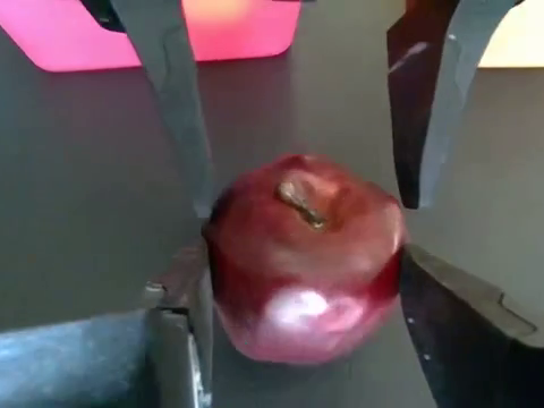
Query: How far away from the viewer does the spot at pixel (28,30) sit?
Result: 21.6 cm
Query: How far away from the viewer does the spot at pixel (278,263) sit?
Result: 10.4 cm
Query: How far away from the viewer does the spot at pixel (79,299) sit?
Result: 17.1 cm
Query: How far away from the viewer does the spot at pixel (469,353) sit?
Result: 7.1 cm
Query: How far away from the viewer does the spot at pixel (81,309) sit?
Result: 16.9 cm
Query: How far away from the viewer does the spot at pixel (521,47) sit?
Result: 24.5 cm
